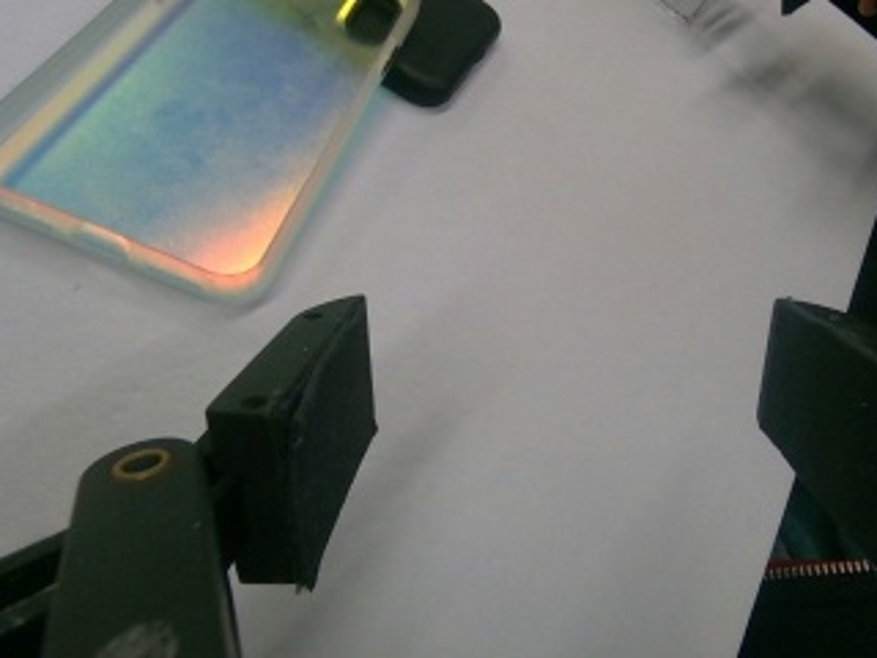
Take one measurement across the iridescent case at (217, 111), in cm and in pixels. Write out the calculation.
Actual size: about 8.2 cm
Endpoints: (78, 36), (331, 173)
Size in pixels = sqrt((331 - 78)^2 + (173 - 36)^2) = 288 px
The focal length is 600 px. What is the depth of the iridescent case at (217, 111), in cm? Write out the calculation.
Depth = focal length * actual size / size in pixels = 600 * 8.2 / 288 = 17.1 cm
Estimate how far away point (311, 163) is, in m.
0.187
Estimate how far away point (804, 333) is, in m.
0.091
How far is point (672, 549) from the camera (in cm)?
16.9
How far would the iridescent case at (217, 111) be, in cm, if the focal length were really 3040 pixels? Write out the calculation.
Depth = focal length * actual size / size in pixels = 3040 * 8.2 / 288 = 86.6 cm
